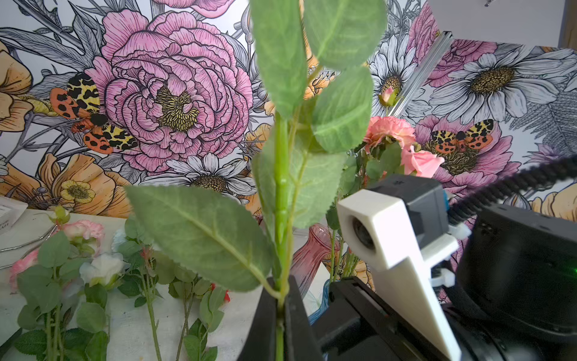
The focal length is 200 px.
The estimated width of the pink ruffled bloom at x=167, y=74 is 29.7 cm.
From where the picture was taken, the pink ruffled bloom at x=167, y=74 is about 43.1 cm away.
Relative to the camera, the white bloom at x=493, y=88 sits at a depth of 61.7 cm.
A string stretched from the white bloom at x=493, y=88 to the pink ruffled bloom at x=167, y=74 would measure 91.3 cm.
